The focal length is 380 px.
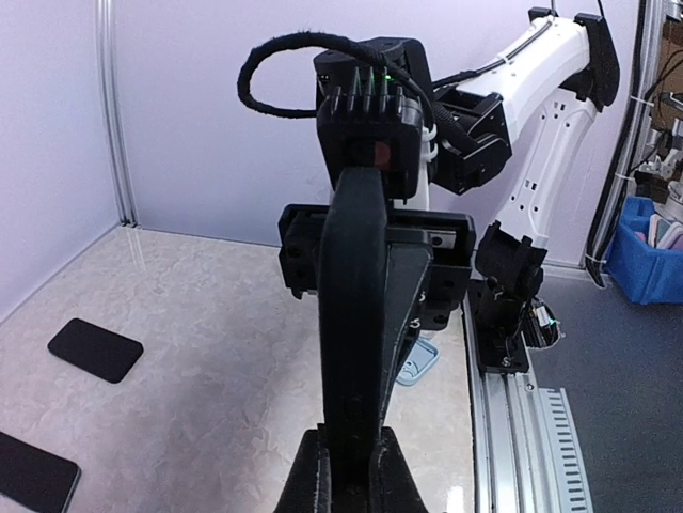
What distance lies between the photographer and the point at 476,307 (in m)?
0.54

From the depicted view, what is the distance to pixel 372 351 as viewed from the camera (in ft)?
0.22

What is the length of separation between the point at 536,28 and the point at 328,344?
41.5cm

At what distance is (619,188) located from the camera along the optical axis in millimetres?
556

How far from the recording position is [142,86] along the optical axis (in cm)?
64.2

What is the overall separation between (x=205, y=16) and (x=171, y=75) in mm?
135

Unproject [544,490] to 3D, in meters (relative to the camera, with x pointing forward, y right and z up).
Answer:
(0.292, 0.205, -0.235)

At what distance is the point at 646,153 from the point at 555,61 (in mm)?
405

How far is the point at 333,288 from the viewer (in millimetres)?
64

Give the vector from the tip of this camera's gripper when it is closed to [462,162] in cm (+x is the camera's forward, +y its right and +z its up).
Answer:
(16.3, 8.6, 11.9)

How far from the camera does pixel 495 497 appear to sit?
295 millimetres

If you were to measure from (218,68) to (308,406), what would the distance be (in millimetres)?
581

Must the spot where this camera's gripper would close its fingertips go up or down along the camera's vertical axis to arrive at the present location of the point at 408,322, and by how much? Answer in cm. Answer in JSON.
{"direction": "up", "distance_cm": 2.4}

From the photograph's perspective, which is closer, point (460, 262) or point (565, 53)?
point (460, 262)

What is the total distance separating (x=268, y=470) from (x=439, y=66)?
23.74 inches

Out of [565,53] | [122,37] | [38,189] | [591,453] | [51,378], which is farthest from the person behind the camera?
[122,37]

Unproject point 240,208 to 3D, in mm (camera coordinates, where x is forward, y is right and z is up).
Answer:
(749, -208, 98)

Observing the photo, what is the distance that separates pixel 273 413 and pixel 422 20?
592mm

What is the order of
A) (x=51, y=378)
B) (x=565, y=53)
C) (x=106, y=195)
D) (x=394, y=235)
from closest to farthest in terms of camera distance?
(x=394, y=235) < (x=565, y=53) < (x=51, y=378) < (x=106, y=195)

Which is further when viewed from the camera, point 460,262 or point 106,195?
point 106,195

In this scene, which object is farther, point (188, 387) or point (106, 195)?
point (106, 195)

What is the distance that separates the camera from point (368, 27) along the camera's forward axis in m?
0.53

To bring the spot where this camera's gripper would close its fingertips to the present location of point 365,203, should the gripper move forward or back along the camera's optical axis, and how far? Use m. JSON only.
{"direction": "back", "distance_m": 0.025}

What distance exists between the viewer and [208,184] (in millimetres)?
733

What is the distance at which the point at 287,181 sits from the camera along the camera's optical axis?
27.44 inches

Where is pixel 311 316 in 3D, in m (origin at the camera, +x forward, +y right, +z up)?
(0.523, -0.044, -0.083)

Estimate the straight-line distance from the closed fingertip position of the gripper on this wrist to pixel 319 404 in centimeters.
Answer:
32.2
